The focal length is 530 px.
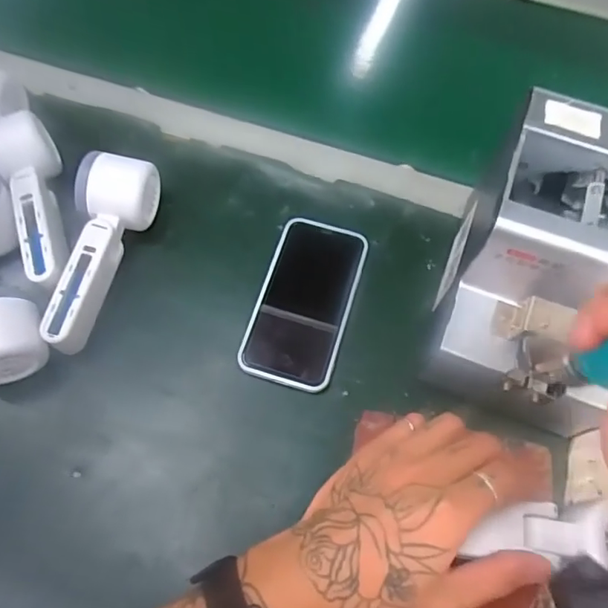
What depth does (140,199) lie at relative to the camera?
0.42 meters

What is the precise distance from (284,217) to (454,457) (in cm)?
25.7

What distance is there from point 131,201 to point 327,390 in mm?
213

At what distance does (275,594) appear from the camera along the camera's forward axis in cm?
28.6

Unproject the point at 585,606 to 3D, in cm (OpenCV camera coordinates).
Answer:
(12.8, 13.7, 24.2)

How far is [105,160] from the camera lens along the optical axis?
1.374 feet

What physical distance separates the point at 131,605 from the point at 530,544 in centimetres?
26.1

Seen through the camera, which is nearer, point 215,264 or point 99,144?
point 215,264

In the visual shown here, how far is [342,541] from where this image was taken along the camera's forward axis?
0.29 meters

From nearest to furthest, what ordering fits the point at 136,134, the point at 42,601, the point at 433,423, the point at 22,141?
the point at 433,423
the point at 42,601
the point at 22,141
the point at 136,134

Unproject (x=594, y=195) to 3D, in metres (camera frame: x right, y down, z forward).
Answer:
(0.184, -0.069, 0.338)

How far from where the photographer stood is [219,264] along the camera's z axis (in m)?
0.45

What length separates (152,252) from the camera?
446 mm

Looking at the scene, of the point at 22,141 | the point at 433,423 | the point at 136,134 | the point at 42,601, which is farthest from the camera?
the point at 136,134

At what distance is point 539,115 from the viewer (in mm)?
342

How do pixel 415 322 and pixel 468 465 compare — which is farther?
pixel 415 322

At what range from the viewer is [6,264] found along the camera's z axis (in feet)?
1.42

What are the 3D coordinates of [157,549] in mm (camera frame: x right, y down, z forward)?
(-99, 167, 361)

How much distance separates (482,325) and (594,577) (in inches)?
6.15

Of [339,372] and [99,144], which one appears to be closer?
[339,372]

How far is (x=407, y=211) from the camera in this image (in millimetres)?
477

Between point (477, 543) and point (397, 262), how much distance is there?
23.4 centimetres

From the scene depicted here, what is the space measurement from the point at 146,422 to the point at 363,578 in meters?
0.19
